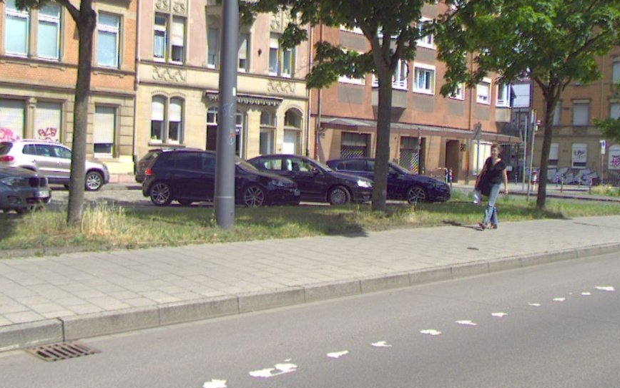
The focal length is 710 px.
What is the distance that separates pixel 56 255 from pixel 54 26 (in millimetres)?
20906

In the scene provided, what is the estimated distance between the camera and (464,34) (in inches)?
664

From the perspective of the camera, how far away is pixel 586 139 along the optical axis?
6354 cm

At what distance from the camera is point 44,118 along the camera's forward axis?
26837mm

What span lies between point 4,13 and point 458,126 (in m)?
29.7

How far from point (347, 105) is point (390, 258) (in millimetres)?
28635

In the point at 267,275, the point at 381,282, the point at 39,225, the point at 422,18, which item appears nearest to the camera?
the point at 267,275

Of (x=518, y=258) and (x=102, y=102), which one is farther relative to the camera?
(x=102, y=102)

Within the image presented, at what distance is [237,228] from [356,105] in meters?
27.8

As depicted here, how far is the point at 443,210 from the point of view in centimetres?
1794

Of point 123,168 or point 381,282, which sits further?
point 123,168

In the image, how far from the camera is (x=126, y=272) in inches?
314

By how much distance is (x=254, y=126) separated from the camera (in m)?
34.1

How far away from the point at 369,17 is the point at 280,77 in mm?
21122

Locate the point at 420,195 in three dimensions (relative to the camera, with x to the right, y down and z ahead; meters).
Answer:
(3.26, 0.01, 21.92)

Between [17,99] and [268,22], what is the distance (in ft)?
43.3

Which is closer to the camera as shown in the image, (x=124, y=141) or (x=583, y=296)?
(x=583, y=296)

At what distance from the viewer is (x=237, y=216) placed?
14.1 m

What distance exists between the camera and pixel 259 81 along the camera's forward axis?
3421cm

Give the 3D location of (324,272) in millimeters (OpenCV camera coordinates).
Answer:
(165, 941, 9041)

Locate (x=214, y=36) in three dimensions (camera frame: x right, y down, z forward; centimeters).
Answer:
(-449, -703, 3253)

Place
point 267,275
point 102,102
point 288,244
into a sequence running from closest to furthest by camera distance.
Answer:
point 267,275 < point 288,244 < point 102,102

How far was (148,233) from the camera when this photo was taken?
10487 millimetres
